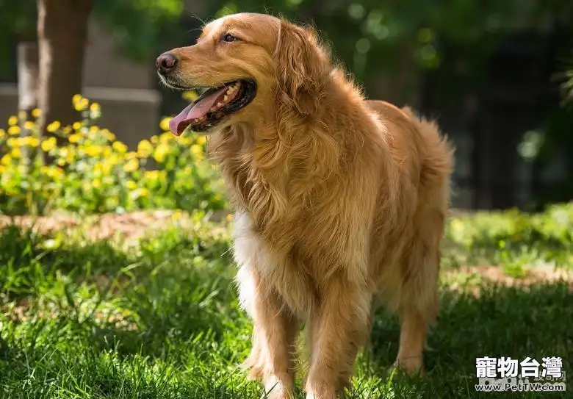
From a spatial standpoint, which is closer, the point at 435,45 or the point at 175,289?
the point at 175,289

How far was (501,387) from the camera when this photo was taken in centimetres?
770

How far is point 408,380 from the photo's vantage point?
25.8 ft

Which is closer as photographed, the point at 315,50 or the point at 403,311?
the point at 315,50

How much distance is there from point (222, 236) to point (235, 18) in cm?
527

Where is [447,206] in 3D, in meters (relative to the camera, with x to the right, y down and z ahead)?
(0.97, 0.04, 9.74)

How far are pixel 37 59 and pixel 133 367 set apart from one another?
36.6 ft

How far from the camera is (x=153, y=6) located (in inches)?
1280

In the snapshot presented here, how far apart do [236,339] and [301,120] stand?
6.45ft

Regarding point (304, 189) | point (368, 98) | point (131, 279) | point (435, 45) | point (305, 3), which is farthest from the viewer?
point (435, 45)

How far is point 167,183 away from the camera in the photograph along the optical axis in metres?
15.1

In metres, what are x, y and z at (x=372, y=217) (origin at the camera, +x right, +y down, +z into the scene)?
(0.41, 0.08, 7.67)

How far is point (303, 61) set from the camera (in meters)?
7.38

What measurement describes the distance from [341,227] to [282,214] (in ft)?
0.90

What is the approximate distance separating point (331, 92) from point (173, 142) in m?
8.31

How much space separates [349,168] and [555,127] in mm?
23920

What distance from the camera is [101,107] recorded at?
2084 cm

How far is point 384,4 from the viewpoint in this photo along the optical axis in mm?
26047

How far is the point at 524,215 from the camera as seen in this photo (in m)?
22.7

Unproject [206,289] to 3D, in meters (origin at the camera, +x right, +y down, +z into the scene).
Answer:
(-0.50, 0.57, 10.09)

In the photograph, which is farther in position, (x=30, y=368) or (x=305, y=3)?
(x=305, y=3)

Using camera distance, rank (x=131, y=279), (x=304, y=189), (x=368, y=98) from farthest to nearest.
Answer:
1. (x=131, y=279)
2. (x=368, y=98)
3. (x=304, y=189)

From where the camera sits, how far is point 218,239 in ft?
40.9
